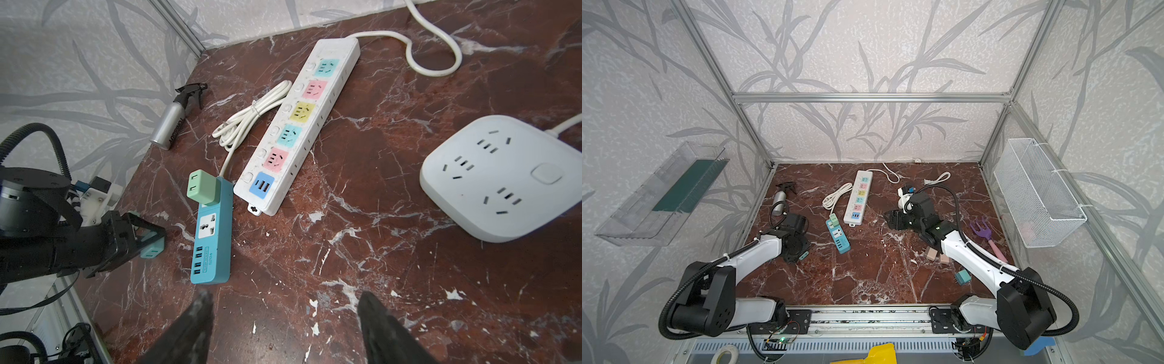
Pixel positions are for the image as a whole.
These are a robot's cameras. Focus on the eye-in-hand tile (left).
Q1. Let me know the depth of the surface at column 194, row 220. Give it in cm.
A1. 39.5 cm

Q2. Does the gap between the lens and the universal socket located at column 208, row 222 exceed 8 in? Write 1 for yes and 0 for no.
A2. 1

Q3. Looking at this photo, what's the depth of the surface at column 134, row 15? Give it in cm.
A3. 57.2 cm

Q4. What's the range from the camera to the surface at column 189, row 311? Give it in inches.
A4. 3.1 in

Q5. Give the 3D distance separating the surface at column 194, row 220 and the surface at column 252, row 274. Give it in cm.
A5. 17.0 cm

